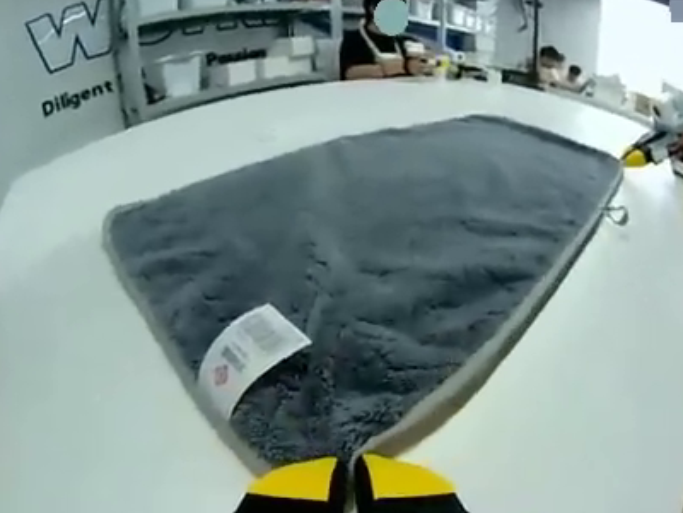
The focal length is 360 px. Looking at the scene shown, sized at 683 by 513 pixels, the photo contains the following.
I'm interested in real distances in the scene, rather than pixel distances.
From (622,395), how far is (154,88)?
112.38 inches

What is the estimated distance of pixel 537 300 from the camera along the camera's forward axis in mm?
194

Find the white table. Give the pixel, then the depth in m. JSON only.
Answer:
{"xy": [69, 400], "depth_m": 0.138}

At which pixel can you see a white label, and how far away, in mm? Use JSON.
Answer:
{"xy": [250, 351], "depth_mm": 142}

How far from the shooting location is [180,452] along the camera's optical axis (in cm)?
12.2

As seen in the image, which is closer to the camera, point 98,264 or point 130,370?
point 130,370

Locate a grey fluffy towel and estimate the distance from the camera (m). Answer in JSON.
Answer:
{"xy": [374, 259], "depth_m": 0.233}

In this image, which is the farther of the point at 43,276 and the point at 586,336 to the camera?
the point at 43,276

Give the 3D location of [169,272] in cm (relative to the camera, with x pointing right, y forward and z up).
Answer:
(-11.8, 22.9, -0.9)

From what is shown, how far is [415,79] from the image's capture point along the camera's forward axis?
56.81 inches

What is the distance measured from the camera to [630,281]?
21.3 centimetres

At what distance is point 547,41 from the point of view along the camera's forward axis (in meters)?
4.793

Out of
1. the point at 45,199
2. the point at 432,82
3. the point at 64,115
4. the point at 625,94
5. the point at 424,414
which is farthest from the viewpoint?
the point at 625,94

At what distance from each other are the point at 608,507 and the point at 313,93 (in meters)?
1.124

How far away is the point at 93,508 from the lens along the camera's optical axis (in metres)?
0.093

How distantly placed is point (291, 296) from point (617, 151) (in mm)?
792

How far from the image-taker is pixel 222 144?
527mm

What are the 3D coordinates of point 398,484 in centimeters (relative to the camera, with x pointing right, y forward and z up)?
(1.6, 8.4, -6.2)

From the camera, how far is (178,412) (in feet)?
0.455

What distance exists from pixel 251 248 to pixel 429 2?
13.399 ft
